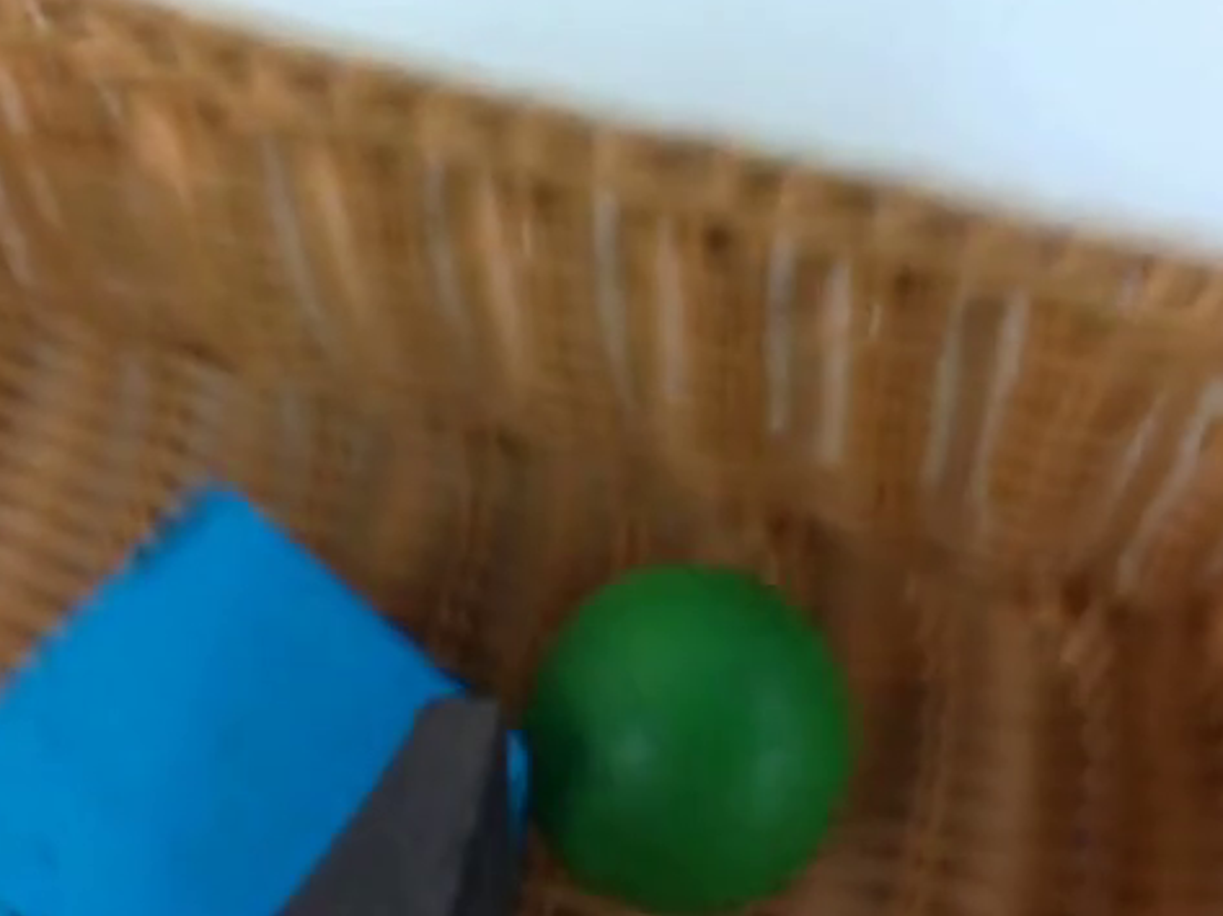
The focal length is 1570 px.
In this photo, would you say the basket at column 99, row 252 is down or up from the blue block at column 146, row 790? Up
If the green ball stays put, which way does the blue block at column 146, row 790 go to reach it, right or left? Right
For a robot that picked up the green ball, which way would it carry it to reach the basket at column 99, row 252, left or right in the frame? Left
